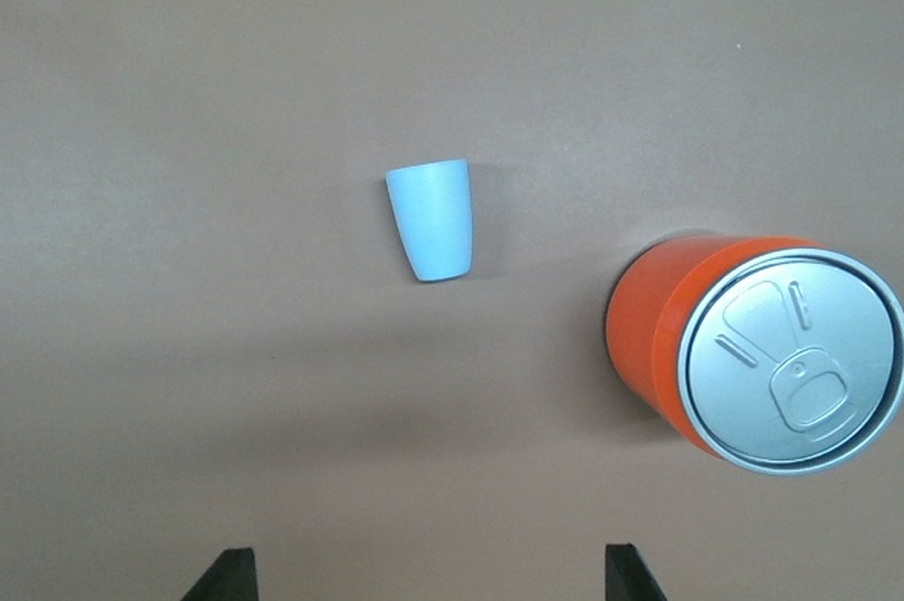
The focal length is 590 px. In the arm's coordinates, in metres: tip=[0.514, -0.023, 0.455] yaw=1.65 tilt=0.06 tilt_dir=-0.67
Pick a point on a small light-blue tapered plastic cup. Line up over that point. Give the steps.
Small light-blue tapered plastic cup: at (428, 192)
Going straight down, the gripper lands at: (474, 325)
Offset right in the image: about -0.038 m
Offset up in the image: about 0.129 m
Image right, in the arm's axes = (cos(yaw), sin(yaw)) = (cos(1.65), sin(1.65)) = (-0.079, 0.997)
Image up, in the arm's axes = (-sin(yaw), cos(yaw)) = (-0.997, -0.079)
Move = offset right * image right + offset up * image up = -0.038 * (-0.079, 0.997) + 0.129 * (-0.997, -0.079) = (-0.126, -0.048) m
Target = tip + move = (0.514, -0.023) + (-0.126, -0.048) = (0.388, -0.071) m
Length of the move = sqrt((-0.126)^2 + (-0.048)^2) = 0.135 m
Already lined up (within 0.02 m)? 0.135 >= 0.02, so no
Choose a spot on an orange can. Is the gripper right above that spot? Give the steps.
Orange can: at (767, 345)
Going straight down, the gripper lands at: (474, 325)
Offset right in the image: about 0.210 m
Offset up in the image: about 0.012 m (measured parallel to the ground, though from here the point appears below the landing spot)
Image right, in the arm's axes = (cos(yaw), sin(yaw)) = (cos(1.65), sin(1.65)) = (-0.079, 0.997)
Image up, in the arm's axes = (-sin(yaw), cos(yaw)) = (-0.997, -0.079)
Move = offset right * image right + offset up * image up = 0.210 * (-0.079, 0.997) + 0.012 * (-0.997, -0.079) = (-0.029, 0.208) m
Target = tip + move = (0.514, -0.023) + (-0.029, 0.208) = (0.485, 0.185) m
Length of the move = sqrt((-0.029)^2 + 0.208^2) = 0.210 m
Lined up (within 0.02 m)? 0.210 >= 0.02, so no
